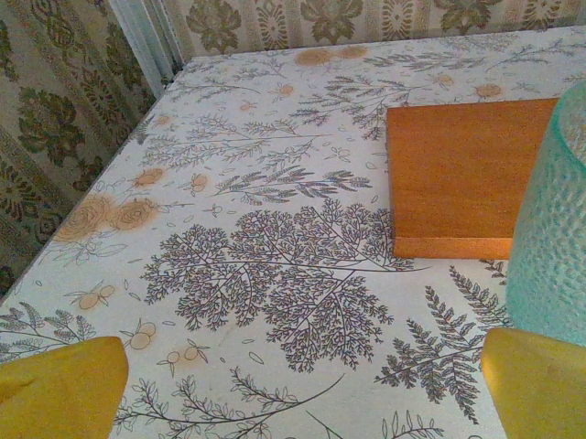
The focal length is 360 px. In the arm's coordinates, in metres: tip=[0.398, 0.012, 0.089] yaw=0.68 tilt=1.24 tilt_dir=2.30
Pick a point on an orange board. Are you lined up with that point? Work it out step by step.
Orange board: at (466, 174)
Spot straight below the gripper: (326, 426)
Error right in the image: about 0.089 m
Error up in the image: about 0.118 m
Image right, in the arm's axes = (cos(yaw), sin(yaw)) = (cos(0.68), sin(0.68)) = (0.778, 0.629)
Image up, in the arm's axes = (-sin(yaw), cos(yaw)) = (-0.629, 0.778)
Move = error right * image right + error up * image up = 0.089 * (0.778, 0.629) + 0.118 * (-0.629, 0.778) = (-0.005, 0.148) m
Target = tip + move = (0.398, 0.012) + (-0.005, 0.148) = (0.393, 0.160) m
Length of the move = sqrt((-0.005)^2 + 0.148^2) = 0.148 m
Lined up (within 0.02 m)? 0.148 >= 0.02, so no
